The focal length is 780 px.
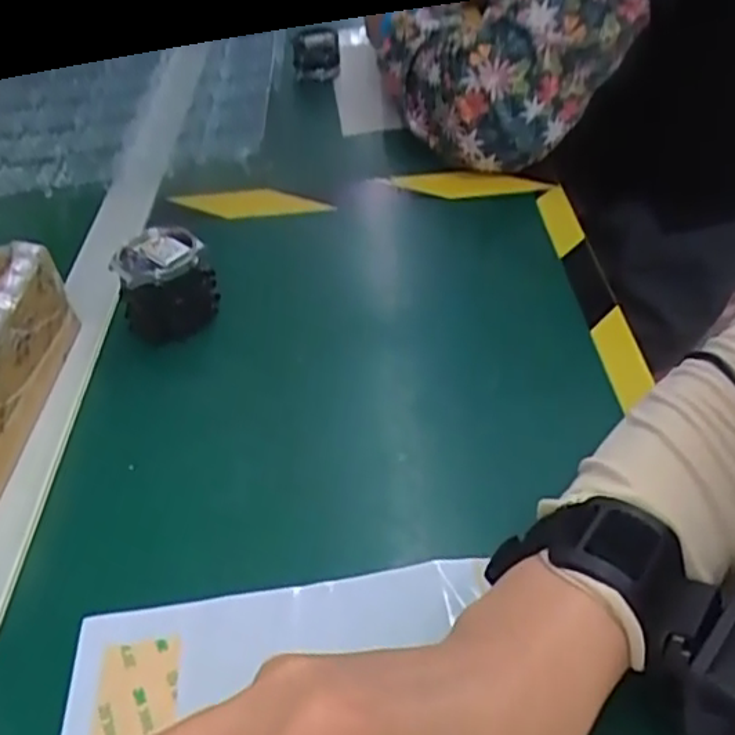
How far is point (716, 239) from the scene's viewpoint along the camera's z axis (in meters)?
0.768

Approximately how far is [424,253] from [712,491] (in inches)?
12.02

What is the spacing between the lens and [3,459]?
37.1 cm

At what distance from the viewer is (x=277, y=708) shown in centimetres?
18.6

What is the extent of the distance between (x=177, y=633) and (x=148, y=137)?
46.1 cm

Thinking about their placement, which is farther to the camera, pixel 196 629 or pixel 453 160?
pixel 453 160

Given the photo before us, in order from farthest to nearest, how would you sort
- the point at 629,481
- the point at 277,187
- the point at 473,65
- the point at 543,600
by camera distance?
the point at 277,187, the point at 473,65, the point at 629,481, the point at 543,600

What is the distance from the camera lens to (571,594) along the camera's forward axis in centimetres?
23.8

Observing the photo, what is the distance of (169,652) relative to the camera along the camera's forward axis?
0.303 m

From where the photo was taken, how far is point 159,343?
1.503 feet

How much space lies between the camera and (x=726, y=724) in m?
0.220

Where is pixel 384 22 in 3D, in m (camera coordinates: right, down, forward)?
(0.015, -0.292, 0.661)

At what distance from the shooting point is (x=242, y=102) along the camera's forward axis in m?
0.675

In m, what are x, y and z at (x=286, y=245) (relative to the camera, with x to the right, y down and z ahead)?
(-0.059, -0.089, 0.566)

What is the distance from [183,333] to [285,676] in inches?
11.47

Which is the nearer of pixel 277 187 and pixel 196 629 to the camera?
pixel 196 629

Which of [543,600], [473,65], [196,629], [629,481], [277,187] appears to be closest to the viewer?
[543,600]

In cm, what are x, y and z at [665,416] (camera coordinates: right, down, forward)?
(11.4, 1.9, 29.7)

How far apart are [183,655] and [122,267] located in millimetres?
229

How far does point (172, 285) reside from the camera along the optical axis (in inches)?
17.14

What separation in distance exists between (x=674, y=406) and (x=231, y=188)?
0.408 m

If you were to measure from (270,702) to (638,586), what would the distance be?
120mm

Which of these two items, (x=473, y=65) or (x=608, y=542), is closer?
(x=608, y=542)
